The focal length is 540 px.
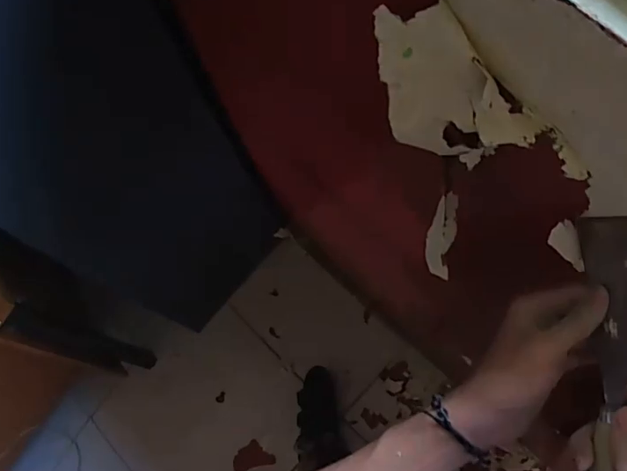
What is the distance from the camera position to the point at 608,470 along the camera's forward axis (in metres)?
0.27

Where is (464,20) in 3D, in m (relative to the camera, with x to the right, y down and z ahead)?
(0.072, -0.118, 0.267)

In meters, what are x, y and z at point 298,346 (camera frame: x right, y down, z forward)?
(-0.047, 0.315, 1.552)

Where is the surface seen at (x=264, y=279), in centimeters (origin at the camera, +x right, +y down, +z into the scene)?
(-14.9, 12.4, 160.7)

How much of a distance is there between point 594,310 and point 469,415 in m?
0.10

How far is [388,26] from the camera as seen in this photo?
0.950ft

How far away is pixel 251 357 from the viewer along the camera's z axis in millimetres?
1552

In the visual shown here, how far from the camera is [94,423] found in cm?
158.3

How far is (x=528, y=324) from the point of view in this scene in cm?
32.1

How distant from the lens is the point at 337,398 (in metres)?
1.47

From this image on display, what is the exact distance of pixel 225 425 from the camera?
59.00 inches

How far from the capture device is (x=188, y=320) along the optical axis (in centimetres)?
160.5

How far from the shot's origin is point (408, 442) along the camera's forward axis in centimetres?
33.3
